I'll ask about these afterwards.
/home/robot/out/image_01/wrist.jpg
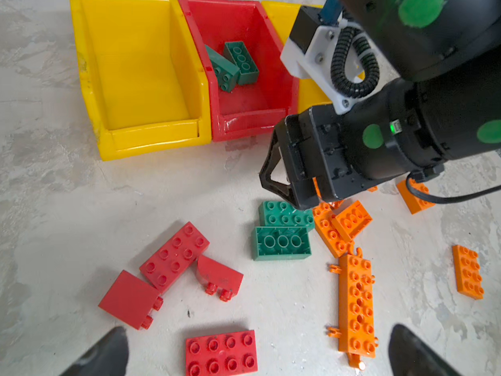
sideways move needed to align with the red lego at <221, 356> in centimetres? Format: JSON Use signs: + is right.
{"right_cm": -3.1}
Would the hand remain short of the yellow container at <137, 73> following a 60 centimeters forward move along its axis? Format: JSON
{"value": false}
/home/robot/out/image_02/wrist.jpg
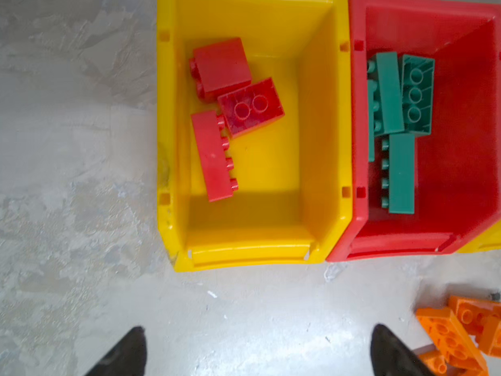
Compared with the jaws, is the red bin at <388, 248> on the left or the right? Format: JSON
{"value": "right"}
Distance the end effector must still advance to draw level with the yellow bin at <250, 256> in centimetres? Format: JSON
{"value_cm": 10.2}
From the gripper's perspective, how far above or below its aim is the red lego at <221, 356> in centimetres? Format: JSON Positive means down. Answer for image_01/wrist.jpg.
{"down_cm": 15.1}
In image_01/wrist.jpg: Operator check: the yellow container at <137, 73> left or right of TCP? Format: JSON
{"value": "left"}
